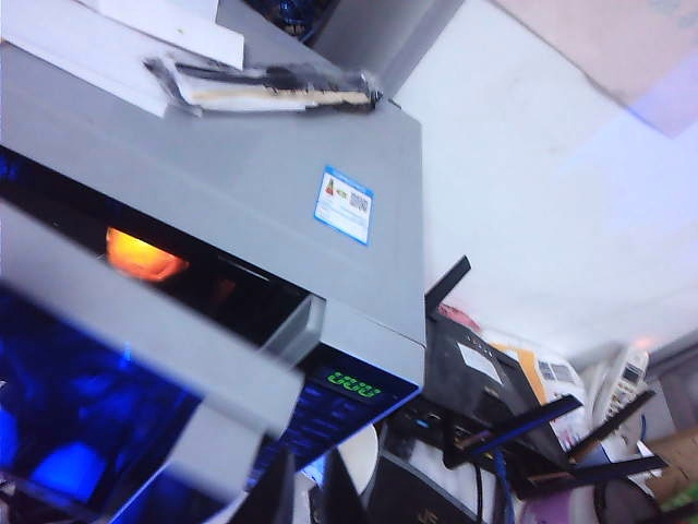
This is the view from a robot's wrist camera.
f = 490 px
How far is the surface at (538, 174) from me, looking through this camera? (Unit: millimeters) The distance between the lens and the surface at (538, 174) is 641 millimeters.
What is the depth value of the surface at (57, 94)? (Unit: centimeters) The surface at (57, 94) appears at a camera distance of 27.6 centimeters.
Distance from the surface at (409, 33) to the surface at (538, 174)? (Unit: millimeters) Measured in 3D, the distance from the surface at (538, 174) to the surface at (409, 33) is 287 millimeters.
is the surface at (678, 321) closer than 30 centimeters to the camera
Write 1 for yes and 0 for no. 0
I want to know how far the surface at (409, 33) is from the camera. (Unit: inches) The surface at (409, 33) is at a depth of 28.8 inches.
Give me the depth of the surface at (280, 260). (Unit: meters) From the viewpoint of this photo, the surface at (280, 260) is 0.299 meters away.
